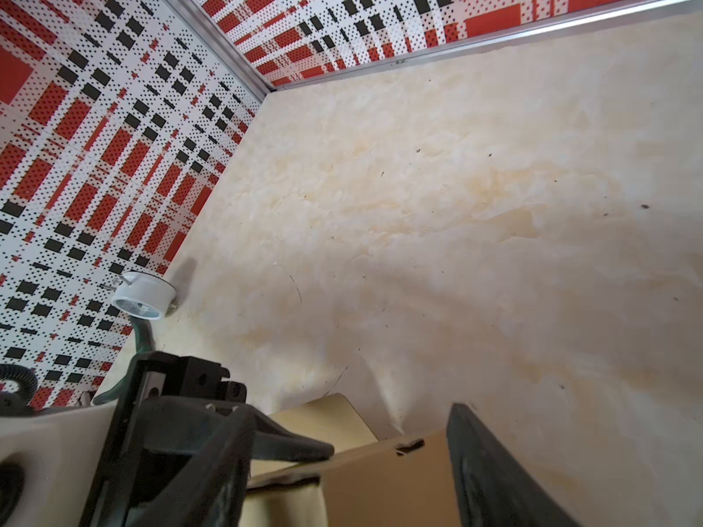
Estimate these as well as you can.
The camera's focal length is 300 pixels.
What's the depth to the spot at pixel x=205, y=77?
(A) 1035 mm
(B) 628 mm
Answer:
(B)
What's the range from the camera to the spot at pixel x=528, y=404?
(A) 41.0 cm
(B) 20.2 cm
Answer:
(B)
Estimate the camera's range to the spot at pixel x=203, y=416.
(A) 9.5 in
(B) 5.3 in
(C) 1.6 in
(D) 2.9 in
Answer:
(B)
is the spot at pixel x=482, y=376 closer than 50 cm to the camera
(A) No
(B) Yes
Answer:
(B)
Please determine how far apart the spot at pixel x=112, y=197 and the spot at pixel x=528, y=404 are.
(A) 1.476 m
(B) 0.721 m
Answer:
(B)
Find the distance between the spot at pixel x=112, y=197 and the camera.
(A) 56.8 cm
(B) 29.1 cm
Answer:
(A)
